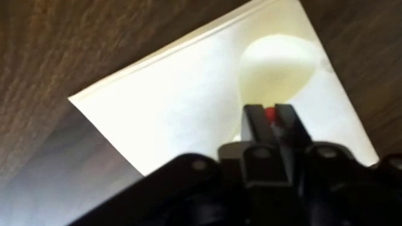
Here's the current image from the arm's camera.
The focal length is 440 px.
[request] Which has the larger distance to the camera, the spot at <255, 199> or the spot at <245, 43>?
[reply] The spot at <245, 43>
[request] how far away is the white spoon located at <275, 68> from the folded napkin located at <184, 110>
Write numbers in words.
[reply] Five centimetres
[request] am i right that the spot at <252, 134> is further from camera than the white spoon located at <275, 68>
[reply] No
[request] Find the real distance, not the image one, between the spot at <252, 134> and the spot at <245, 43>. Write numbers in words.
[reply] Seven centimetres
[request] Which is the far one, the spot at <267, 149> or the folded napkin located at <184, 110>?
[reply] The folded napkin located at <184, 110>
